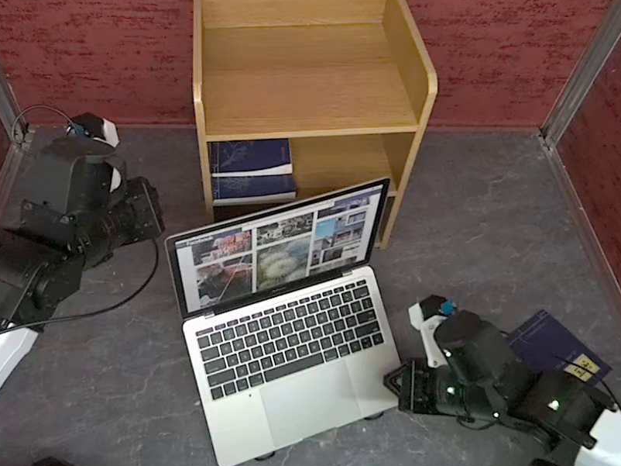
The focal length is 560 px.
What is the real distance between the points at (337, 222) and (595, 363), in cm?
51.1
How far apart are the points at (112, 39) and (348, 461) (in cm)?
84.7
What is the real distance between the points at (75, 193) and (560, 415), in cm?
50.4
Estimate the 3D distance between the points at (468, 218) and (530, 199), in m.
0.145
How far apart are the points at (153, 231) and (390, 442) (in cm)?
50.6
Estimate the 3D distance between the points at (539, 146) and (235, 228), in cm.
83.9
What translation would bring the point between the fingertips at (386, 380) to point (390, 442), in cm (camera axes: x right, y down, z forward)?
1.4, 10.4, 3.6
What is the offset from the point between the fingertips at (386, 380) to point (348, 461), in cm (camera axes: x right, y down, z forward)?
-5.2, 12.5, 1.9
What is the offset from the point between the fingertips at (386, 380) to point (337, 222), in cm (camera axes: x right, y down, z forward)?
-7.4, -22.4, -3.2
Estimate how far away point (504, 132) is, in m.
1.233
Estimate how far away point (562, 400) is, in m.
0.556
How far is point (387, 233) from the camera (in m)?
1.003
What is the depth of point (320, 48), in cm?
91.8
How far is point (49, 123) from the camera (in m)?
1.257
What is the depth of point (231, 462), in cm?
79.4
